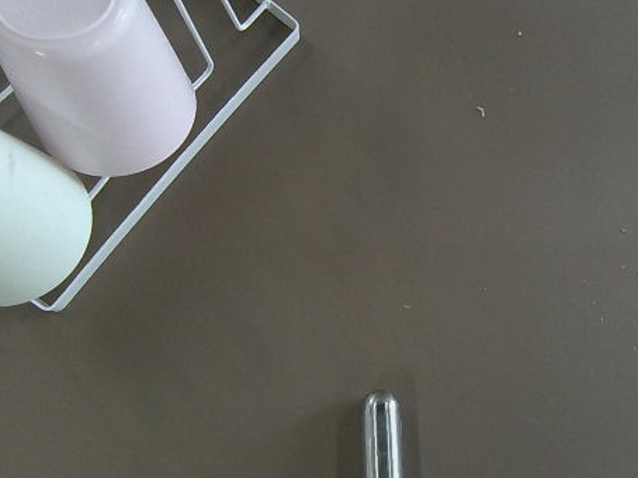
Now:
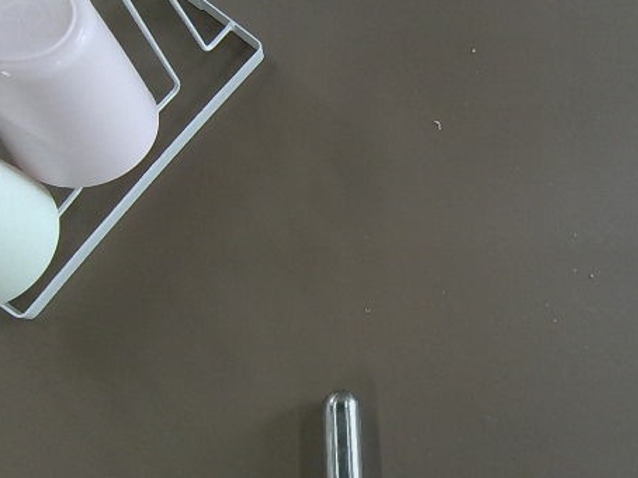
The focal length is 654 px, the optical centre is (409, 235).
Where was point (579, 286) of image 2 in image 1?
[628, 283]
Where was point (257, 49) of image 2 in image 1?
[294, 30]
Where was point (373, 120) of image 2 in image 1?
[414, 106]
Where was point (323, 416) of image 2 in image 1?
[362, 417]
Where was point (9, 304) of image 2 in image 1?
[39, 299]
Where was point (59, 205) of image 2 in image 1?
[89, 195]
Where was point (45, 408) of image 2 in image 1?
[73, 404]
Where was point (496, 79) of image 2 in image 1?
[543, 64]
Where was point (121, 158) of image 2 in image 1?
[158, 145]
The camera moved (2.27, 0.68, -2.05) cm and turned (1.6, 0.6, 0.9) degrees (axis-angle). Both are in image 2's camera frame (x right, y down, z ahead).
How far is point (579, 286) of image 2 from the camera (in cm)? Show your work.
Match in image 1: (628, 283)
Lens distortion: small
With the camera's turn undone = (628, 283) rotated by (-1.6, -0.6, -0.9) degrees = (622, 298)
Parallax in x = 622 - 579 = 43 px
Pixels from centre = 622 - 409 = 213 px
Depth = (focal length * move right - pixels from centre * move ahead) / parallax = (654 * 2.27 - 213 * (-2.05)) / 43 = (1484.58 - (-436.65)) / 43 = 1921.23 / 43 = 44.7 cm
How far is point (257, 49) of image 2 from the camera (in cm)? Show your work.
Match in image 1: (294, 30)
Lens distortion: small
With the camera's turn undone = (294, 30) rotated by (-1.6, -0.6, -0.9) degrees = (285, 51)
Parallax in x = 285 - 257 = 28 px
Pixels from centre = 285 - 409 = -124 px
Depth = (focal length * move right - pixels from centre * move ahead) / parallax = (654 * 2.27 - (-124) * (-2.05)) / 28 = (1484.58 - 254.2) / 28 = 1230.38 / 28 = 43.9 cm
